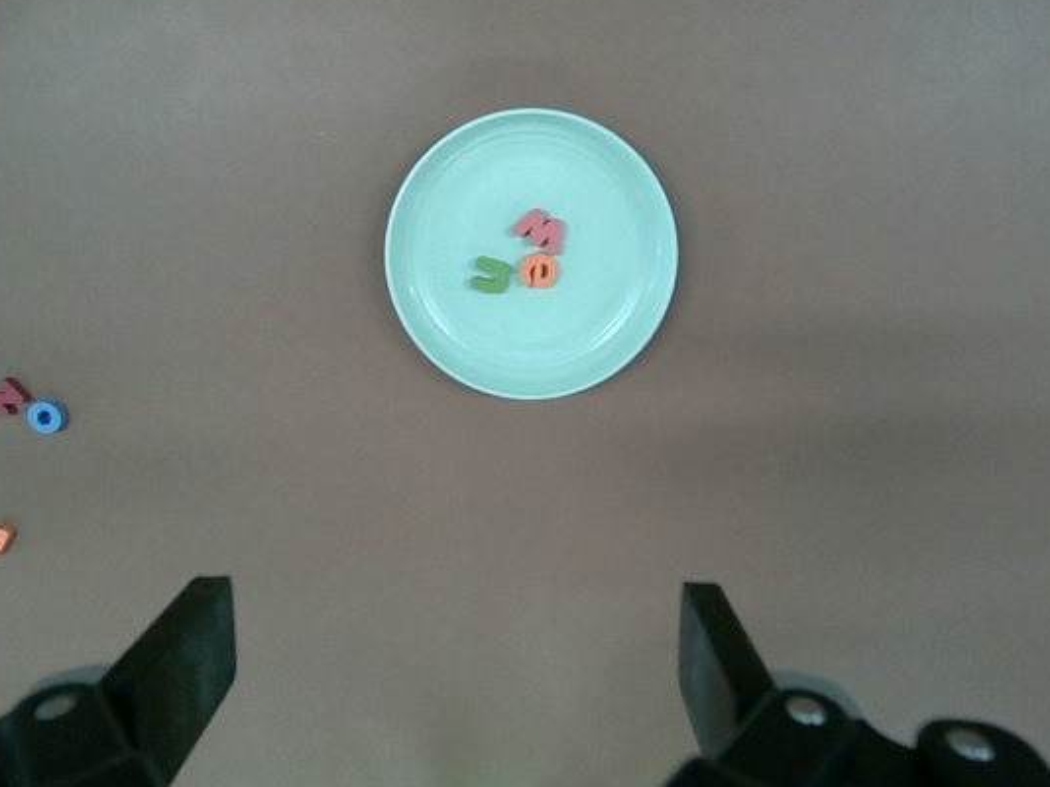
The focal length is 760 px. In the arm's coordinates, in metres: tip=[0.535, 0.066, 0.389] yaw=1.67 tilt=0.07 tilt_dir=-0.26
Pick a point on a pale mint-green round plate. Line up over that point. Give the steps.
Pale mint-green round plate: at (524, 343)
Spot straight below the gripper: (506, 308)
Gap right in the picture ≈ 0.012 m
Gap up in the picture ≈ -0.026 m
Picture right, in the arm's axes = (cos(yaw), sin(yaw)) = (cos(1.67), sin(1.67)) = (-0.099, 0.995)
Picture up, in the arm's axes = (-sin(yaw), cos(yaw)) = (-0.995, -0.099)
Move = gap right · picture right + gap up · picture up = 0.012 · (-0.099, 0.995) + (-0.026) · (-0.995, -0.099) = (0.025, 0.015) m
Goal = tip + move = (0.535, 0.066) + (0.025, 0.015) = (0.560, 0.081) m
Length of the move = √(0.025² + 0.015²) = 0.029 m
Lined up before moving (within 0.02 m)? 0.029 ≥ 0.02, so no
